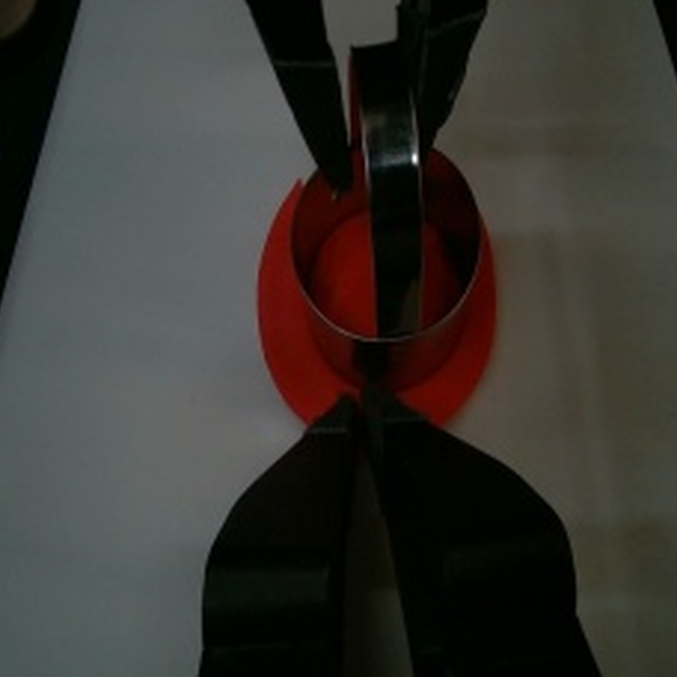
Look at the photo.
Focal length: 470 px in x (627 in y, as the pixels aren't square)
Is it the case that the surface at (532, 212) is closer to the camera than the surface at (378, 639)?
no
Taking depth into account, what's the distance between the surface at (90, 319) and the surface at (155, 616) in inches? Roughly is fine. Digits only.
3
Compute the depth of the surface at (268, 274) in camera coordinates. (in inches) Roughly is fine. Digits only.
6
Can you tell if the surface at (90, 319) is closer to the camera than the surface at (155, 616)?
no
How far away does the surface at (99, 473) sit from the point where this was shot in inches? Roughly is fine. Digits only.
6
